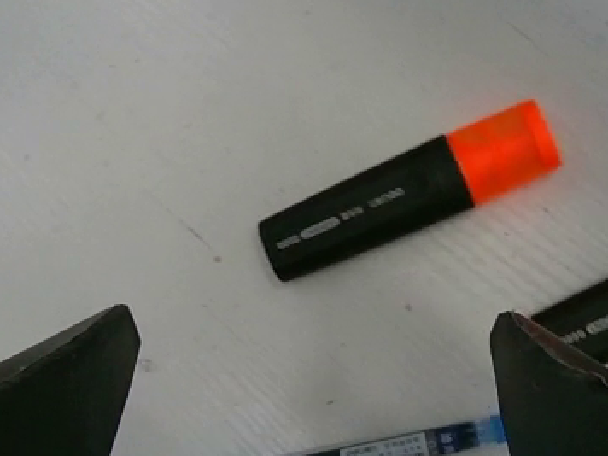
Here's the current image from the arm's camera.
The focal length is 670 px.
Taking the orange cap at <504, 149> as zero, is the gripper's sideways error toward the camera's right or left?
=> left
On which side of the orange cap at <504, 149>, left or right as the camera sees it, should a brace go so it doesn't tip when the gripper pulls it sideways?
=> left
